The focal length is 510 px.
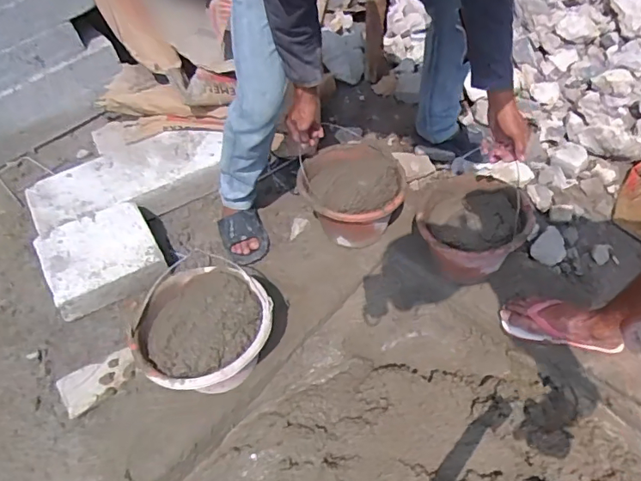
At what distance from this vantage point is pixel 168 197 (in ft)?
4.59

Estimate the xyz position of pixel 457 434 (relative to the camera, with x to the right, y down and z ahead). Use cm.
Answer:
(28.1, 39.5, 101.2)

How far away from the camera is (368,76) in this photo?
161.6 cm

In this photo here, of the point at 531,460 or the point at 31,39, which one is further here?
the point at 31,39

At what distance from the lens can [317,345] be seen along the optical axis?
3.646ft

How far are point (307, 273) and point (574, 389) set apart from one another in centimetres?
62.0

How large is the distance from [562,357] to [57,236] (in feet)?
3.79

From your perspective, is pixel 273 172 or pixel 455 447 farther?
pixel 273 172

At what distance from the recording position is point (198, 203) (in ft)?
4.70

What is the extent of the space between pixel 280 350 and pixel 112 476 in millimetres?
364

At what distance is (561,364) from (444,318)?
0.901 feet

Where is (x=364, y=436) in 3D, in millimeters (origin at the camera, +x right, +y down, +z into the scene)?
(89, 382, 988)

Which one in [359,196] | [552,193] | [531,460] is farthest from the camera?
[552,193]

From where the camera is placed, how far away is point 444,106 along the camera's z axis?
4.215ft

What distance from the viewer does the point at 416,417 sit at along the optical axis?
1.02m

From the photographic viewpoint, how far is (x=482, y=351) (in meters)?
1.13

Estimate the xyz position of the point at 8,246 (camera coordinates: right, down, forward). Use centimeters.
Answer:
(-78.3, 1.6, 139.0)

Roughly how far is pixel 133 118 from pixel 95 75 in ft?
0.53

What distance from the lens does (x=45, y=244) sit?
1.23 m

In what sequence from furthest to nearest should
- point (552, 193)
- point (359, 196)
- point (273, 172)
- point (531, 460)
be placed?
point (273, 172)
point (552, 193)
point (359, 196)
point (531, 460)

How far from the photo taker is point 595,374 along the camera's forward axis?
3.154ft

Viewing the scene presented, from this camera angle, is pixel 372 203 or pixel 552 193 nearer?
pixel 372 203

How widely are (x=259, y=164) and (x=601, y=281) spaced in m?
0.85
